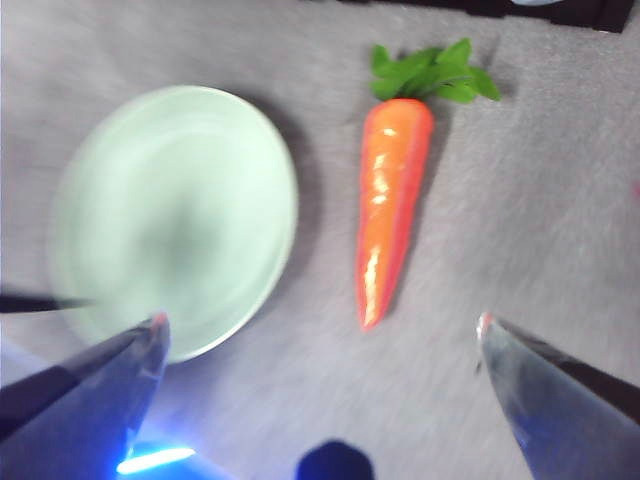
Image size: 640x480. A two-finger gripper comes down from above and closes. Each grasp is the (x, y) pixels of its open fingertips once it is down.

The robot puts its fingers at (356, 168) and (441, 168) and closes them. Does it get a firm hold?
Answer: Yes

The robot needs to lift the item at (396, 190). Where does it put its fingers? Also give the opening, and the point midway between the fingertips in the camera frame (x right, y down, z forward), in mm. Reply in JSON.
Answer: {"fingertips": [[348, 212], [429, 229]], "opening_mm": 54, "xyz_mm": [38, -11, 288]}

